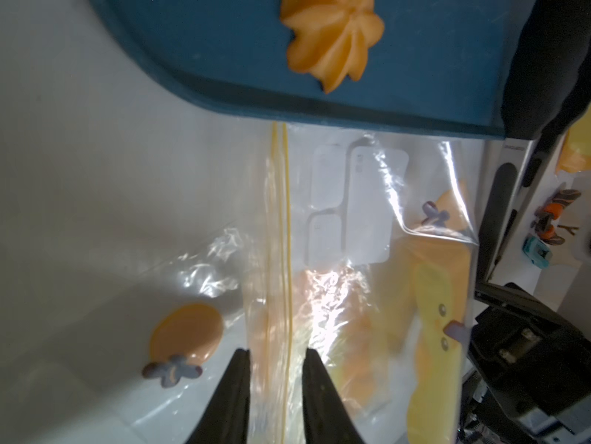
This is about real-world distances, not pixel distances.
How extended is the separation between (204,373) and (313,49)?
0.410 feet

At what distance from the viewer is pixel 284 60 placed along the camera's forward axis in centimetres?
8.6

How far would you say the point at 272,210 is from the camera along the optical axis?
0.336 feet

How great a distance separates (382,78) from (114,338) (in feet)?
0.47

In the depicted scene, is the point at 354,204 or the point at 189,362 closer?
the point at 189,362

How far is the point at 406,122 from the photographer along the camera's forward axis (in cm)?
13.0

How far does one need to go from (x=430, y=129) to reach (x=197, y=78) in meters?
0.12

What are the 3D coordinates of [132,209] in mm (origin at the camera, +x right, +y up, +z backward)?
(-50, 4, -71)

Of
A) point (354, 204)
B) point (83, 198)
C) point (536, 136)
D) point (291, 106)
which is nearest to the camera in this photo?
point (83, 198)

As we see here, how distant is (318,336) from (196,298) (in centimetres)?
7.9

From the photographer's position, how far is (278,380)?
13.1 cm

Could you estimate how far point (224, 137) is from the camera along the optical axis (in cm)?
8.3

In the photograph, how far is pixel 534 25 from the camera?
17.1 cm

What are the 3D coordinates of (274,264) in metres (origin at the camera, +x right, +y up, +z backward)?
(-0.010, -0.018, -0.111)

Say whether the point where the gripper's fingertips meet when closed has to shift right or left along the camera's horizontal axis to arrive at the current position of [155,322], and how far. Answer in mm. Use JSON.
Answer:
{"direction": "left", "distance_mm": 43}

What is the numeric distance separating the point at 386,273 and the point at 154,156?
0.15m

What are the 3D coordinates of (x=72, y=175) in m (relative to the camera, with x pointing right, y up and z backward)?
(-0.059, 0.011, -0.061)

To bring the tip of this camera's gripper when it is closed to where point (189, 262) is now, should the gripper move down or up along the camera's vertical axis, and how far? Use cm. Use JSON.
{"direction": "up", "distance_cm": 3.6}

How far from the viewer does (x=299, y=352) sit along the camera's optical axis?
136 millimetres

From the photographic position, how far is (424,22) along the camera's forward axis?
12.1 centimetres

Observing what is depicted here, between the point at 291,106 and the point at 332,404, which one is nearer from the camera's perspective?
the point at 332,404

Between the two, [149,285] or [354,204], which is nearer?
[149,285]

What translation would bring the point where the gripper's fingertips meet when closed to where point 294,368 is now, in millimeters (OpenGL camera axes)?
(6, -25, -41)

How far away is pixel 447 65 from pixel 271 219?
5.08 inches

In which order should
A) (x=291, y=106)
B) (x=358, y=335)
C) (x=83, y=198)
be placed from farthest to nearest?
(x=358, y=335), (x=291, y=106), (x=83, y=198)

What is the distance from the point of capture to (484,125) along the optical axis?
0.630 feet

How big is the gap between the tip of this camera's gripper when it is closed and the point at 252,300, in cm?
2.5
